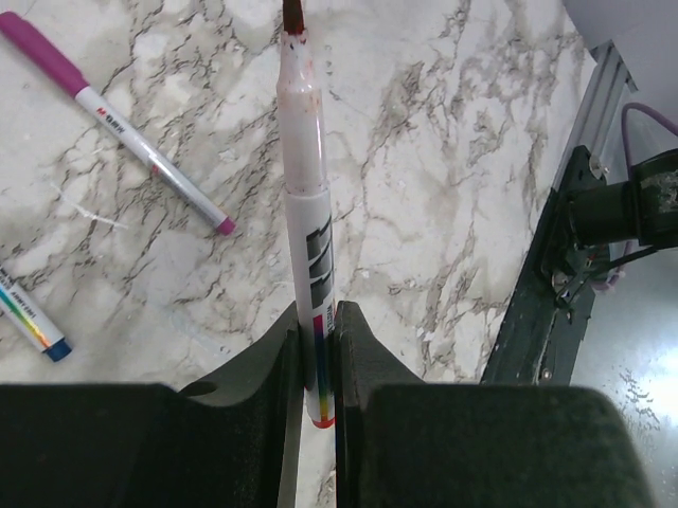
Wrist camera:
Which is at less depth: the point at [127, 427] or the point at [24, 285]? point at [127, 427]
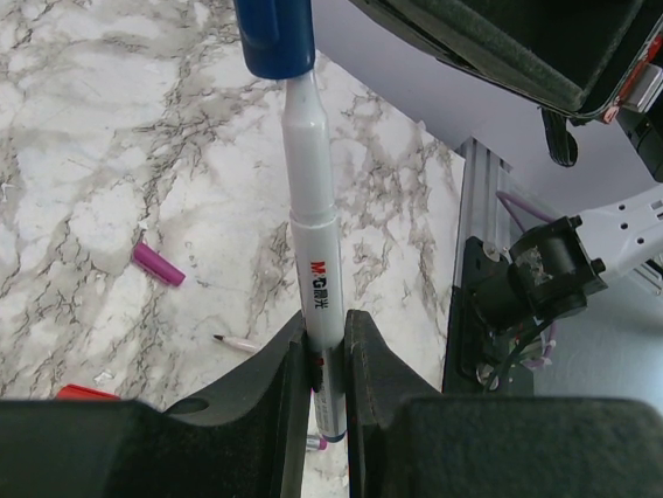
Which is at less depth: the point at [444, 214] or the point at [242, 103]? point at [242, 103]
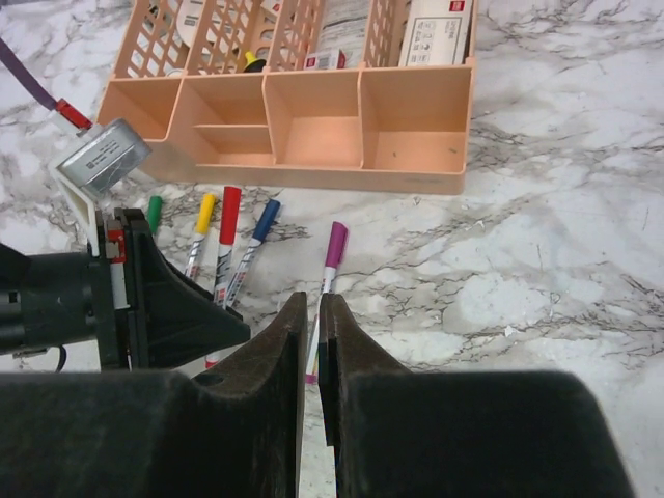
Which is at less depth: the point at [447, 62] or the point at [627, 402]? point at [627, 402]
